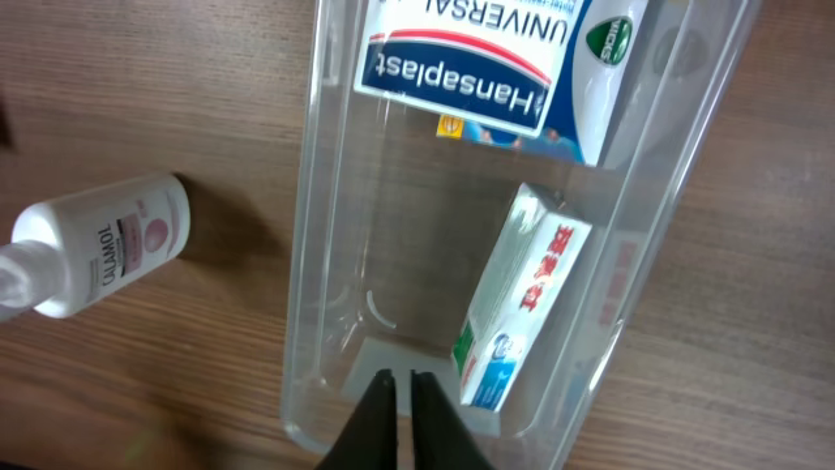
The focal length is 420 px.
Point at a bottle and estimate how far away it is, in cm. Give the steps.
Location: (94, 236)
Opposite edges: (77, 193), (103, 297)
Size in the image = sqrt((103 - 77)^2 + (297 - 193)^2) = 107 px
Physical size ≈ 5.7 cm
Depth = focal length * physical size / size in the image = 420 * 5.7 / 107 = 22.4 cm
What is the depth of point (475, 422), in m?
0.235
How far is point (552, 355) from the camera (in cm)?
27.9
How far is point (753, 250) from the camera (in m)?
0.240
